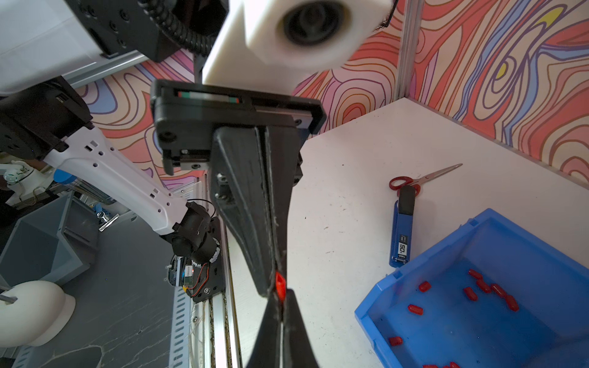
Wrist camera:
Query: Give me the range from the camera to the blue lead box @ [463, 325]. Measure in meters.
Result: About 0.31 m from the camera.
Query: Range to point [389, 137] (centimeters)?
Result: Its depth is about 63 cm.
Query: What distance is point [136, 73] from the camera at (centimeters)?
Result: Depth: 51 cm.
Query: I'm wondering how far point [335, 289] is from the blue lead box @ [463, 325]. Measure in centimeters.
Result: Around 19 cm.
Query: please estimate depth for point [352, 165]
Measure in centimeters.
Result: 59 cm.
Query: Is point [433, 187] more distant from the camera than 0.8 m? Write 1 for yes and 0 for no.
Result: 0
